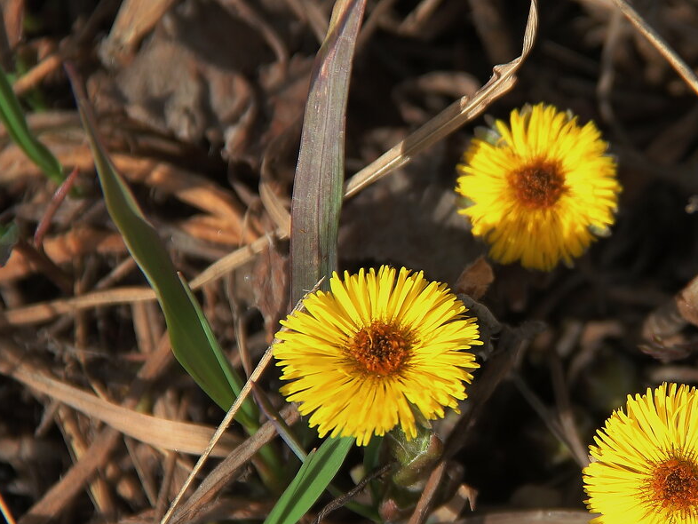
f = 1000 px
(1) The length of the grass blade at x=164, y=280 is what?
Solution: About 0.058 m
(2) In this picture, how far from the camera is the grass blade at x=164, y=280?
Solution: About 0.143 m
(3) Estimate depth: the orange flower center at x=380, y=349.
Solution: About 0.139 m
